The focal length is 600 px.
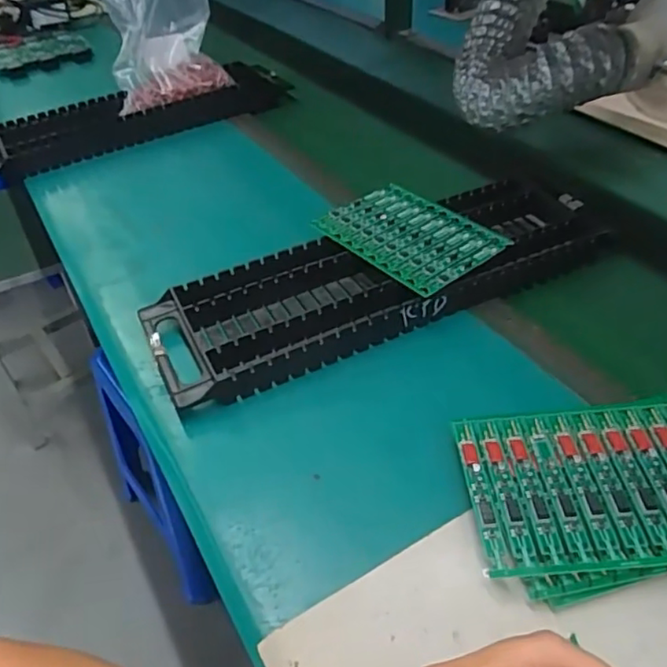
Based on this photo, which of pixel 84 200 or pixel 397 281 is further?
pixel 84 200

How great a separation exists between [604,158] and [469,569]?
585mm

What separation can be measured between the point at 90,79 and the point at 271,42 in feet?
1.217

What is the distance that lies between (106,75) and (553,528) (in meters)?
1.133

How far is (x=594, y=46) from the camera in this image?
0.645 metres

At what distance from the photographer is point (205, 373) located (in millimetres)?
497

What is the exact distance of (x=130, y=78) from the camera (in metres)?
0.882

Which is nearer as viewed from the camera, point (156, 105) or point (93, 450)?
point (156, 105)

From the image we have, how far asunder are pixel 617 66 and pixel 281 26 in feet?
2.845

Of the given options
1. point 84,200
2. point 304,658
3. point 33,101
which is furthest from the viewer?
point 33,101

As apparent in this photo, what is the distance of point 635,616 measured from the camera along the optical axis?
1.145 feet

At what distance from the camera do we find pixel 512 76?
2.213 feet

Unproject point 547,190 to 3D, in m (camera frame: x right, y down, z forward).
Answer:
(0.237, -0.158, 0.666)

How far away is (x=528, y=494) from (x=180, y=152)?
26.79 inches

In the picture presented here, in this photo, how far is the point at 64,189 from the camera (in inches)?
31.67

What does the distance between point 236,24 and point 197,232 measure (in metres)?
0.866

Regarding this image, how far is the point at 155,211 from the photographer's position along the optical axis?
75.1cm

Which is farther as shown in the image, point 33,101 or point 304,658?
point 33,101

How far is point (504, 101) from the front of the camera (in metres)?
0.680

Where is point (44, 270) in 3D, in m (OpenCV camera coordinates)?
(-0.542, -0.117, 1.131)

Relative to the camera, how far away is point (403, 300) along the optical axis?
1.731 feet

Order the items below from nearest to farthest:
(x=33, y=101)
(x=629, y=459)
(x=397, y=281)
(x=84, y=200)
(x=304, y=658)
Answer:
(x=304, y=658)
(x=629, y=459)
(x=397, y=281)
(x=84, y=200)
(x=33, y=101)

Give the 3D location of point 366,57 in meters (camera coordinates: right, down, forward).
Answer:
(0.064, -0.540, 1.179)
